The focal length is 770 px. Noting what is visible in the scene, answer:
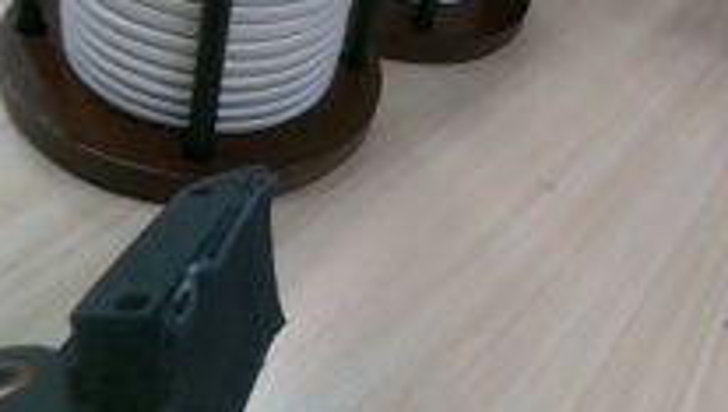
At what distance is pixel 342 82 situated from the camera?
231 mm

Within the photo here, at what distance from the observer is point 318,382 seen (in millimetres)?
173

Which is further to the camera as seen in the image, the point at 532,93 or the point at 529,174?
the point at 532,93

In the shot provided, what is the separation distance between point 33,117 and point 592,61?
0.204 m

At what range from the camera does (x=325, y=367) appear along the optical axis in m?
0.175

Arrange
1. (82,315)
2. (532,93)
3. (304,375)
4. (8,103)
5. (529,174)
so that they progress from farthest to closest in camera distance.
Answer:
(532,93) → (529,174) → (8,103) → (304,375) → (82,315)

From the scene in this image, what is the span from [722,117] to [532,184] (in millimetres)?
110

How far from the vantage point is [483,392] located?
18.0cm

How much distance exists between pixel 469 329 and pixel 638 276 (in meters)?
0.061

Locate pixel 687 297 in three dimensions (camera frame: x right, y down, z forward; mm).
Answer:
(95, 27, 217)

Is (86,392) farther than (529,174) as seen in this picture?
No

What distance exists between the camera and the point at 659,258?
0.741 ft

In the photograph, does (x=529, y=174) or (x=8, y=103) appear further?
(x=529, y=174)

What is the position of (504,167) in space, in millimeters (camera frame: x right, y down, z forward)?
(45, -12, 238)

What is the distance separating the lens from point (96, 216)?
0.190 meters

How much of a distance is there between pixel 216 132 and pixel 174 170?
0.55 inches

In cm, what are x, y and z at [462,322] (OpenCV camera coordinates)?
(2.5, 2.9, 19.3)

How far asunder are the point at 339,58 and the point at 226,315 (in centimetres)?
16.3

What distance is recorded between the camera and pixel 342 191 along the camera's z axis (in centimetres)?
21.5

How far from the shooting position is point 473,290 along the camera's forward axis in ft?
0.660

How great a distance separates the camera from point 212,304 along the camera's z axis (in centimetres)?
8.0

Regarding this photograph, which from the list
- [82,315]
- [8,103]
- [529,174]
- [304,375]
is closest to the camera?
[82,315]

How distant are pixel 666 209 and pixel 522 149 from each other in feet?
0.169
